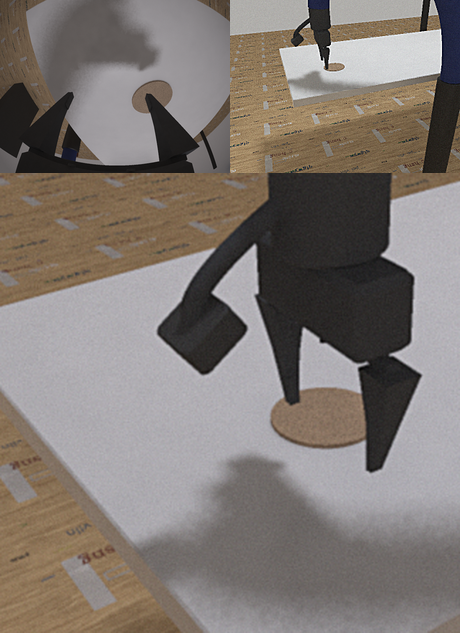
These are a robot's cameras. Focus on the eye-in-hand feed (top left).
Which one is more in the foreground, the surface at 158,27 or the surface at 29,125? The surface at 158,27 is closest.
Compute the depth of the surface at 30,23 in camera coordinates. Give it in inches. Approximately 3.8in.
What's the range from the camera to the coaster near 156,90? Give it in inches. 6.9in.
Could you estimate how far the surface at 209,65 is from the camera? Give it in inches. Roughly 5.6in from the viewpoint.
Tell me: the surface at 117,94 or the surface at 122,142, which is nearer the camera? Should be the surface at 117,94.
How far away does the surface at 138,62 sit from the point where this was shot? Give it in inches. Estimated at 5.8in.
